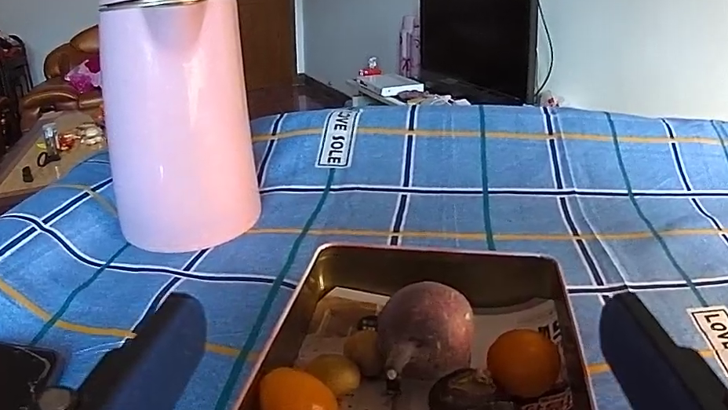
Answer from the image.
Prompt: After turning the printed photo 180 degrees, which side of the round purple-brown fruit @ (424, 319) is the tall pink kettle on, right or left?
Response: Right.

Prompt: Sorting items by how far they are from the camera, closest first, does the small yellow fruit @ (337, 372) come after the tall pink kettle?
Response: No.

Prompt: If a bug swapped left and right in a detector, which object would it wrongly call the right one, the small yellow fruit @ (337, 372) or the tall pink kettle?
Response: The tall pink kettle.

Prompt: From a fixed spot the same distance from both, which of the round purple-brown fruit @ (424, 319) or the tall pink kettle would need less zoom to fill the frame?
Response: The tall pink kettle.

Prompt: Suppose a gap were cut just big enough for the tall pink kettle to drop through. Could the round purple-brown fruit @ (424, 319) be dropped through it?
Response: Yes.

Prompt: Printing this photo line by line beginning at the top, would the round purple-brown fruit @ (424, 319) start printing earlier than the tall pink kettle?
Response: No.

